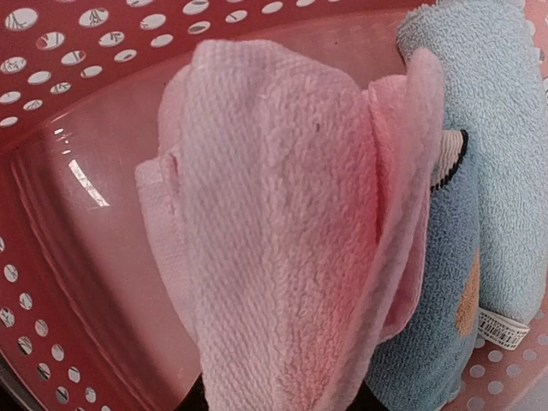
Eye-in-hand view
Input: Based on this photo, what's the distance between the surface at (214, 205) and the surface at (45, 273) (inches)?
Output: 5 inches.
Input: Please tell me whether the surface at (472, 324) or the surface at (78, 342) is farther from the camera.
Output: The surface at (78, 342).
Input: What depth would a depth sensor at the camera report for the surface at (45, 273) (inches)?
Output: 5 inches.
